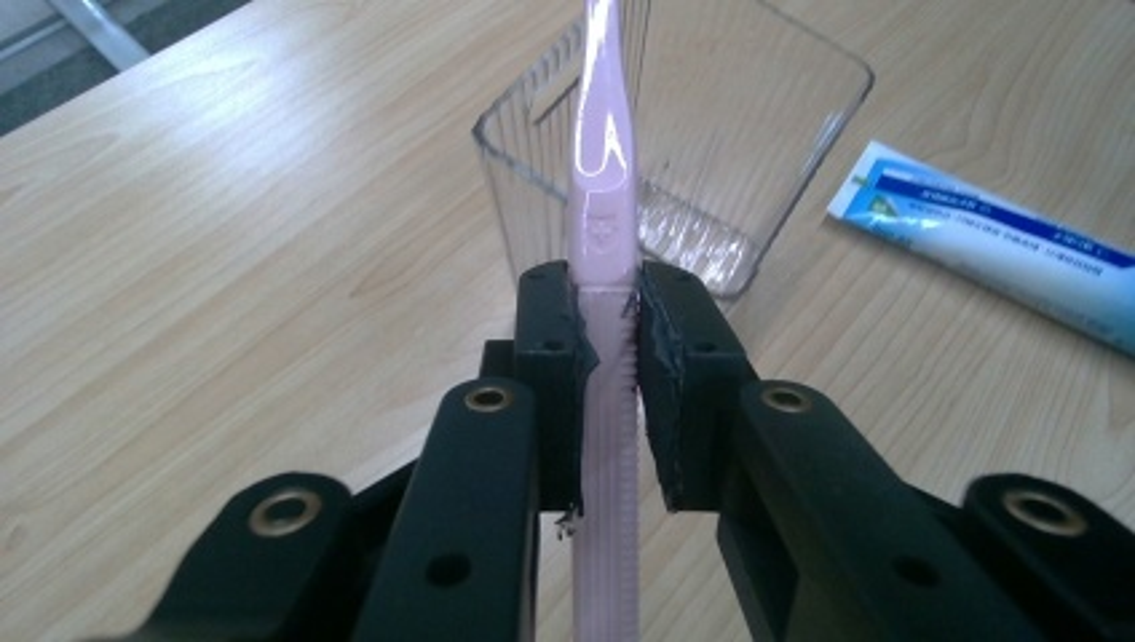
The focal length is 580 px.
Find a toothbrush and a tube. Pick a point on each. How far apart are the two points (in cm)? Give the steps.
Toothbrush: pixel (600, 252), depth: about 9.9 cm
Tube: pixel (989, 247), depth: about 26.6 cm
Difference across the image: about 19.0 cm
Depth difference = 26.6 - 9.9 = 16.7 cm
Total distance = sqrt(difference across the image^2 + depth difference^2) = sqrt(19.0^2 + 16.7^2) = 25.3 cm
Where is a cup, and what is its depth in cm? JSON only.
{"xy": [748, 148], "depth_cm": 24.9}
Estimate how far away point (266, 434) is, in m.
0.244
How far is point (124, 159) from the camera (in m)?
0.302
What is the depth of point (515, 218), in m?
0.193
